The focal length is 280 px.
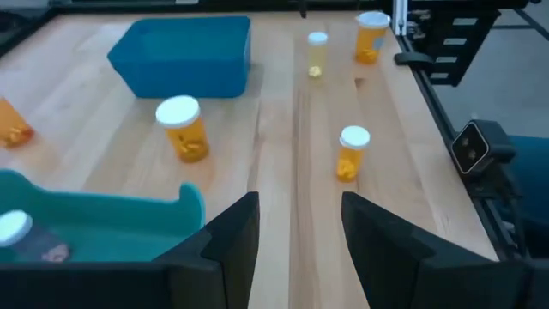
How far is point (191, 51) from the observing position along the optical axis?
451mm

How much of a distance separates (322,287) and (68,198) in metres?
0.234

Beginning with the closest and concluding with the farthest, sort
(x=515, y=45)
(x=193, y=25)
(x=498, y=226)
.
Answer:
(x=498, y=226), (x=193, y=25), (x=515, y=45)

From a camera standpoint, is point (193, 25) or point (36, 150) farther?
point (193, 25)

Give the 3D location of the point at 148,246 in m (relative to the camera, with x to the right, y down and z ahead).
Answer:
(-0.119, 0.084, 0.258)

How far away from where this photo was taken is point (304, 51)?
480 mm

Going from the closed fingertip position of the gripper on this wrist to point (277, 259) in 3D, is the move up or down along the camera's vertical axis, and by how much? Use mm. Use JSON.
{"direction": "down", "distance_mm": 73}

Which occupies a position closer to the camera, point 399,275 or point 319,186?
point 399,275

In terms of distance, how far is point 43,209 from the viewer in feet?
0.825

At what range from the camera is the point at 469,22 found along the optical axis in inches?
22.77

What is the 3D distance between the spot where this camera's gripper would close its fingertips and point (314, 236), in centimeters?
16.4

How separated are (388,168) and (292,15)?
0.422m

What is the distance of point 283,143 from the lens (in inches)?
13.43

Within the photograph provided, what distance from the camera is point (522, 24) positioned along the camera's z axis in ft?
7.409

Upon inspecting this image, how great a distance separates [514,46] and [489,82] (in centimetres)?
59.2

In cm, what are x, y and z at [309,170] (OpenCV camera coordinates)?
(3.7, 1.5, 31.3)

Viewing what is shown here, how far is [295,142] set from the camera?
1.121 feet

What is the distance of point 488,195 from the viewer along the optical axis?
273mm

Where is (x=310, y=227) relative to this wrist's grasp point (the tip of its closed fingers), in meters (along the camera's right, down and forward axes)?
(0.022, 0.048, 0.158)

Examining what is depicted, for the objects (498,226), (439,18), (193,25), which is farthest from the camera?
(439,18)

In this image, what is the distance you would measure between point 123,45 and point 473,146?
0.464m

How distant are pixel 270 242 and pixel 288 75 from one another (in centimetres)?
27.3

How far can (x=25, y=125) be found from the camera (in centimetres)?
35.5

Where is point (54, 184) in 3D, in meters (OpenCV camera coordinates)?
(-0.251, 0.032, 0.310)

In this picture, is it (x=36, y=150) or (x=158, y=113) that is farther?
(x=36, y=150)

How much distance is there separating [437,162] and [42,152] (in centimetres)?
47.8

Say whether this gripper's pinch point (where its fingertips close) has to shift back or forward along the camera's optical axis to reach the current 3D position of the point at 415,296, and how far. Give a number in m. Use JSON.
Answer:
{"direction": "back", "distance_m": 0.050}
